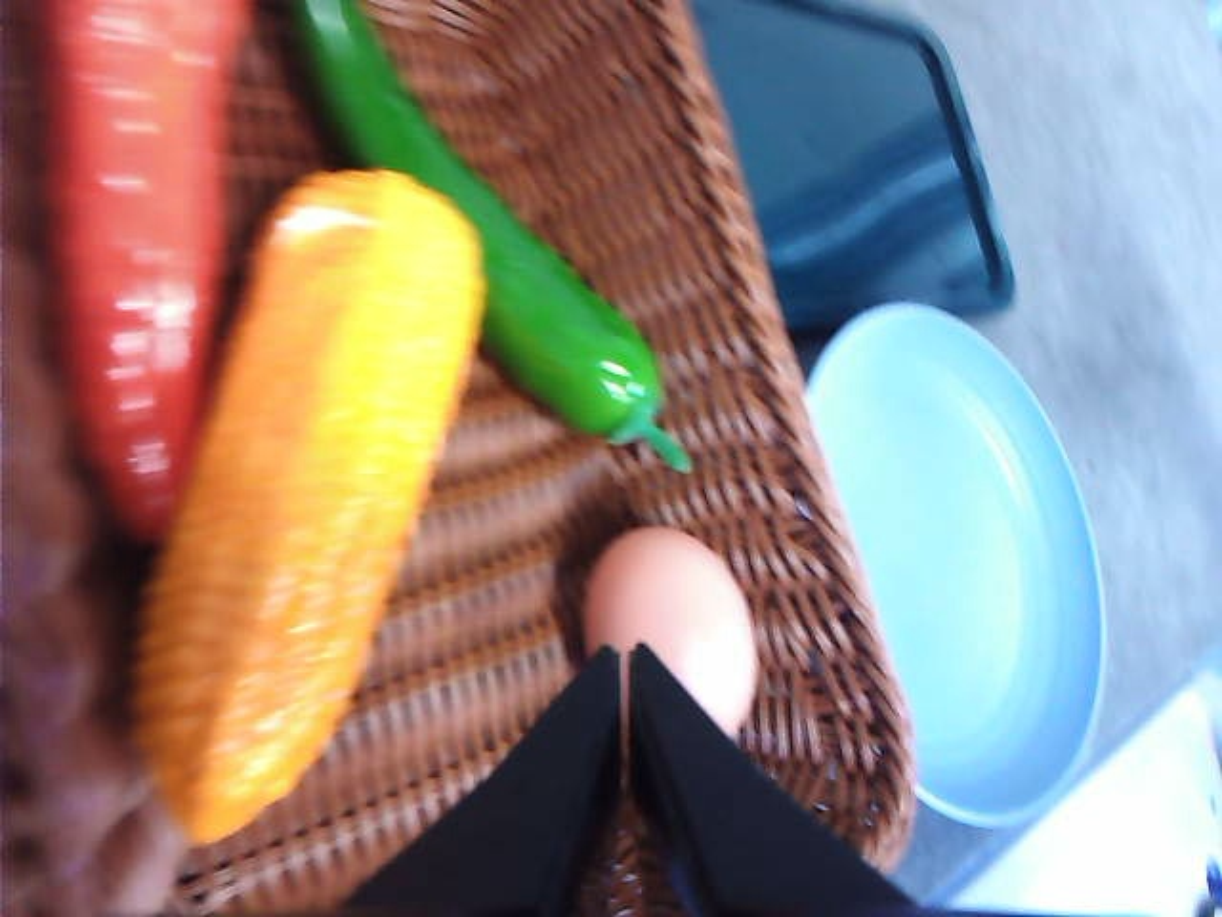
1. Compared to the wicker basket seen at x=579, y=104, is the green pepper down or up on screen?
down
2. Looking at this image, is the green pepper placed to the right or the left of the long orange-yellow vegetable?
right
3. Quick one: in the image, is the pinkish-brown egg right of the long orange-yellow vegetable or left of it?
right
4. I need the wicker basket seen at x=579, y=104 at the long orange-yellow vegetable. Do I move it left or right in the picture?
left
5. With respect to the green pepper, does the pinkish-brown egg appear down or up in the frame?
down
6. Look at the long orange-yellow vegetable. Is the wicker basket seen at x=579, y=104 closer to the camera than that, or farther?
farther
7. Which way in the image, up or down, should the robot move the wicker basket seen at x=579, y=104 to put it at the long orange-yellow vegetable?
down
